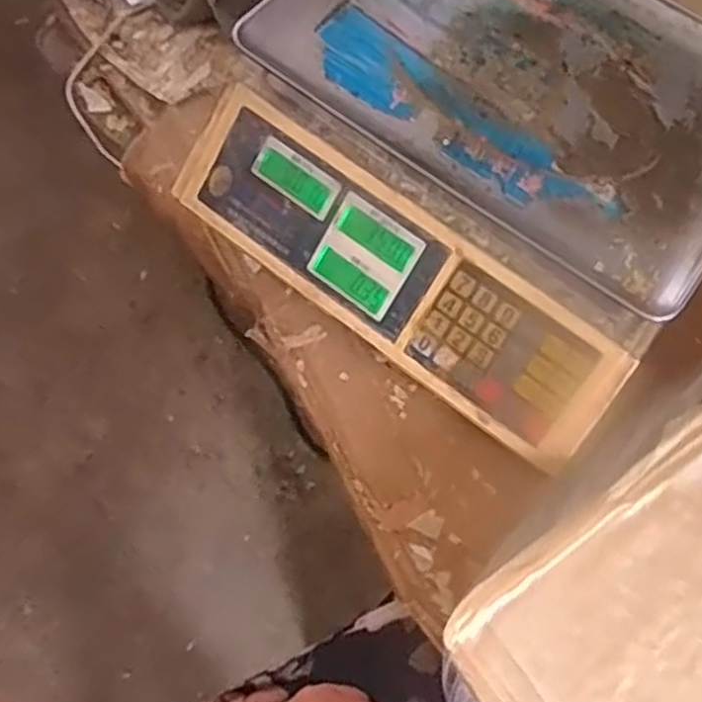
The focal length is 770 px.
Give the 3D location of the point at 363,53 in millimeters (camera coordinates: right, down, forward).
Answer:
(9, -201, 508)

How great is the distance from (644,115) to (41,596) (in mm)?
832

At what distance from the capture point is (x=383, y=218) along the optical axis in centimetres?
50.4

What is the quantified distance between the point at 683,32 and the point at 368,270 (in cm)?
28.7

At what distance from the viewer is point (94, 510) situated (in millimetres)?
987

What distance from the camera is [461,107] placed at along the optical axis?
0.494 meters

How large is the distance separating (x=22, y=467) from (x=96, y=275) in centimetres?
27.1

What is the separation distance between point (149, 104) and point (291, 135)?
21.4cm

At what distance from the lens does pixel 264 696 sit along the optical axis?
1.692ft

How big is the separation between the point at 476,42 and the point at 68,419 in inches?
28.52

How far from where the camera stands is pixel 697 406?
48.1cm

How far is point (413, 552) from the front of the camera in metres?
0.499

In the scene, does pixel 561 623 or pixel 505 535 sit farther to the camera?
pixel 505 535

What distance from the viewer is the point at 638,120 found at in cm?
49.0

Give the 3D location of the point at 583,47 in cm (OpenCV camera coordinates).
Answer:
(16.4, -21.4, 51.3)

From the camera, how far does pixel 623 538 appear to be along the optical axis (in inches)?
17.82

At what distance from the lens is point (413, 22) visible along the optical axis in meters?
0.522

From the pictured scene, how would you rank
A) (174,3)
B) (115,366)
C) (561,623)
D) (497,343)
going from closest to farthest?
(561,623) < (497,343) < (174,3) < (115,366)

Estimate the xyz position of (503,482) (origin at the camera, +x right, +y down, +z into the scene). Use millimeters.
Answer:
(102, 86, 509)

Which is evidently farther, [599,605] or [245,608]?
[245,608]

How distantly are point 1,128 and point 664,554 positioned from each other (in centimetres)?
109.0

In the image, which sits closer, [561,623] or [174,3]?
[561,623]

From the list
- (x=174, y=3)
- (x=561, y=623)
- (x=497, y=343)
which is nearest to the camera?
(x=561, y=623)
